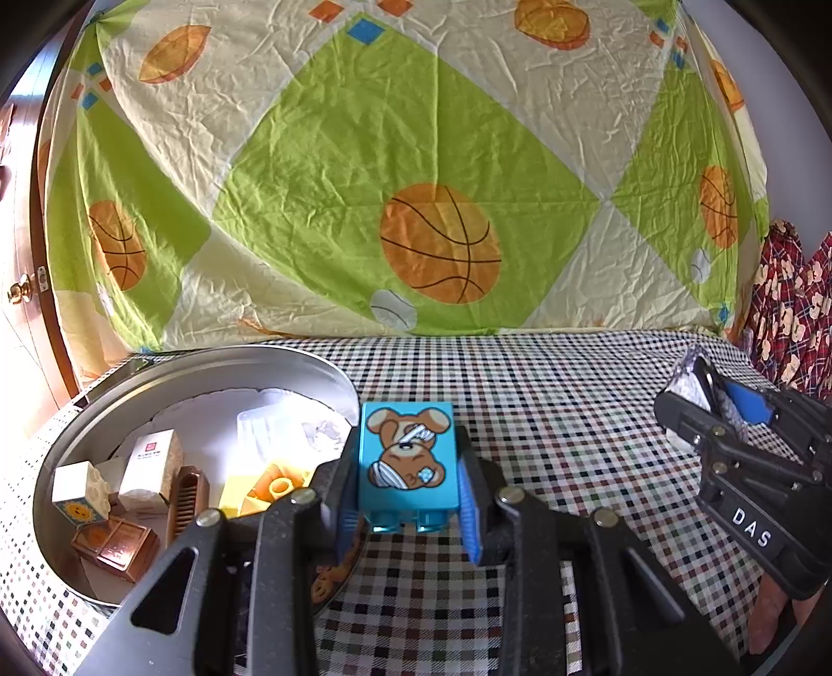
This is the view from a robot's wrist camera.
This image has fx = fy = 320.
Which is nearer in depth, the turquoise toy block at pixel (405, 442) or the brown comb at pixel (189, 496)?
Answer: The nearer one is the turquoise toy block.
